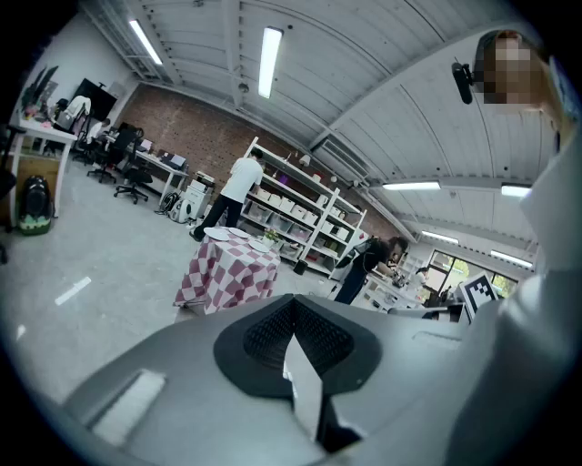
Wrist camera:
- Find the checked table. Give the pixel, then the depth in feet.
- x=222, y=272, 2.0 ft
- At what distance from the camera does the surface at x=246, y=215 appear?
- 7.9 ft
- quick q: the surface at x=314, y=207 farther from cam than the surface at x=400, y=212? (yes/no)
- no
